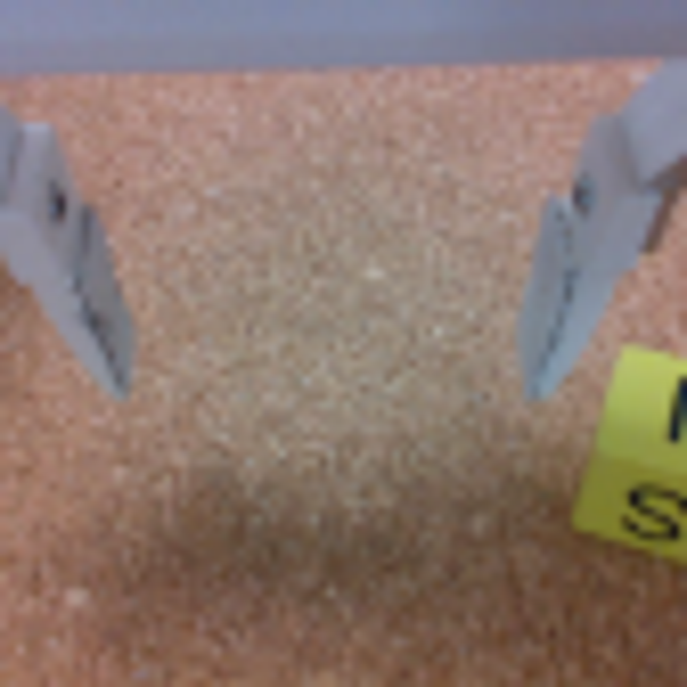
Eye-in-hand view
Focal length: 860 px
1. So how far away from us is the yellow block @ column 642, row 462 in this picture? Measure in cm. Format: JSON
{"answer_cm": 19.2}
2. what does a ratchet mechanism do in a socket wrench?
lets it drive one way and freewheel the other
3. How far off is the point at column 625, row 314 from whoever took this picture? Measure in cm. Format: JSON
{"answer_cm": 26.5}
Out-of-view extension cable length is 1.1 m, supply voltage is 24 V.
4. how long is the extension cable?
1.1 m
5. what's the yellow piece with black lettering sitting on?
It's on a speckled brownish surface.
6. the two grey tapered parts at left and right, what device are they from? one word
Gripper
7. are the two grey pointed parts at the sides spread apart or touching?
They're spread apart with a wide gap between them.
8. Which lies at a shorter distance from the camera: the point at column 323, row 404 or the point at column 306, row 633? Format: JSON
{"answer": "point at column 306, row 633"}
